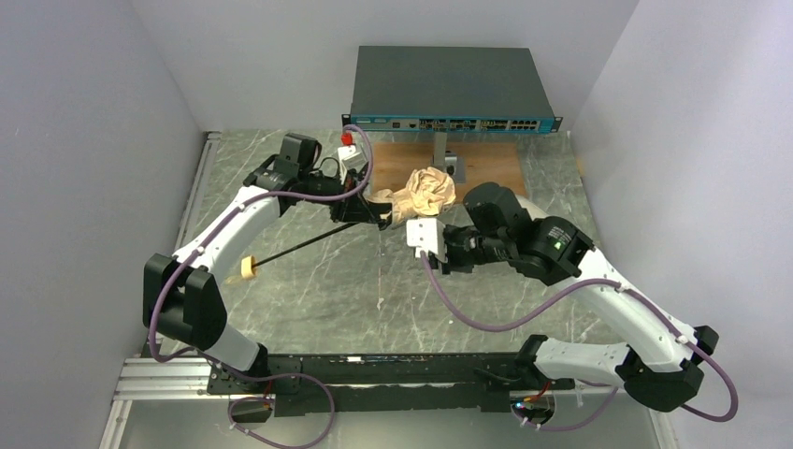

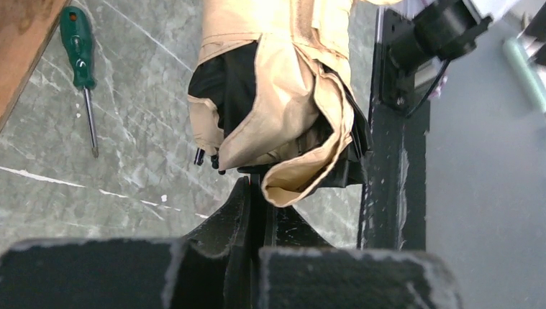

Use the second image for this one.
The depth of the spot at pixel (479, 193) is 54.3 centimeters.
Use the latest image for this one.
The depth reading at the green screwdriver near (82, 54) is 31.8 centimeters.
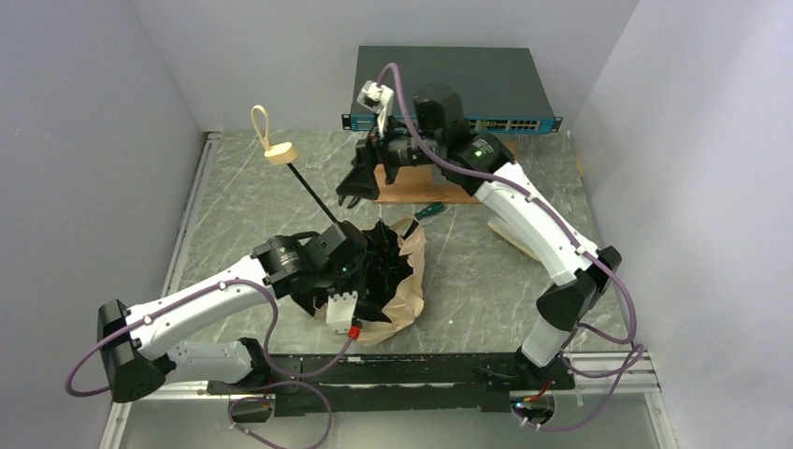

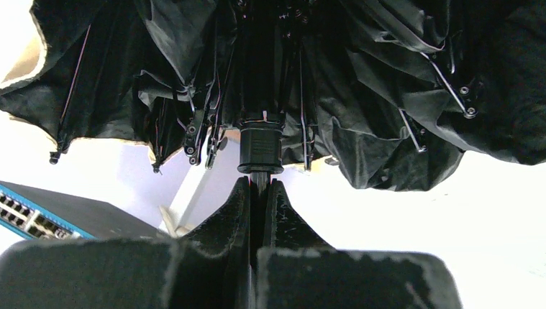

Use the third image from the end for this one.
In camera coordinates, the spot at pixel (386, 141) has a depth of 48.4 centimeters.
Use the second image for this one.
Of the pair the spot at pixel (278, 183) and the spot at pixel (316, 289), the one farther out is the spot at pixel (278, 183).
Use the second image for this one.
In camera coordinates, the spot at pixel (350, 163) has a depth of 13.3 centimeters.
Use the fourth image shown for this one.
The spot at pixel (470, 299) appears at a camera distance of 62.0 centimeters.
